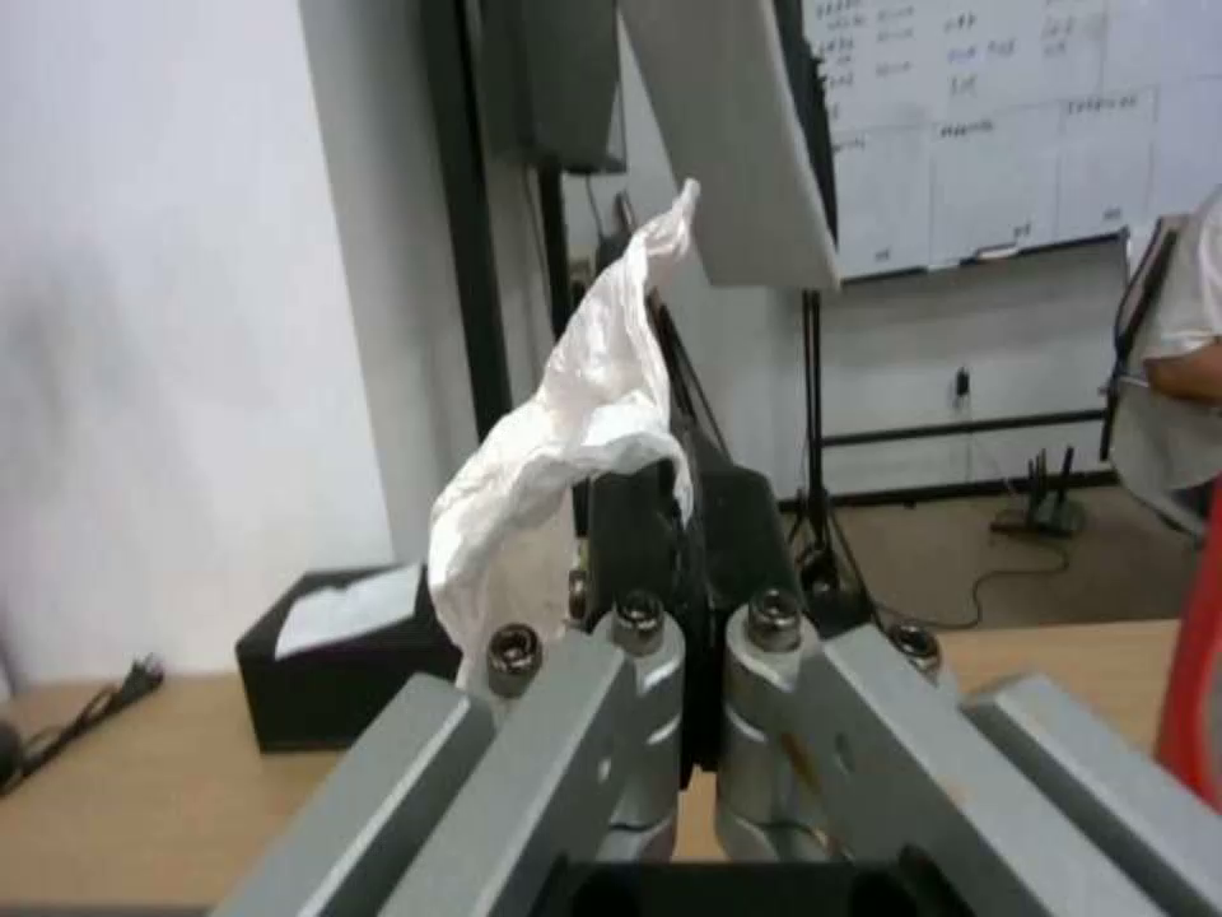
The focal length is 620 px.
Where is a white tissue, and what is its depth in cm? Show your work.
Position in the image: (329, 615)
Endpoints: (281, 629), (416, 590)
Span in pixels = √((416 - 281)² + (629 - 590)²) = 141 px
Actual span ≈ 12.9 cm
Depth = focal length × actual span / span in pixels = 620 × 12.9 / 141 = 56.7 cm
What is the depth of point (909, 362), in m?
2.667
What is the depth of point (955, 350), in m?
2.636
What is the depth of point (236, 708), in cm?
60.4
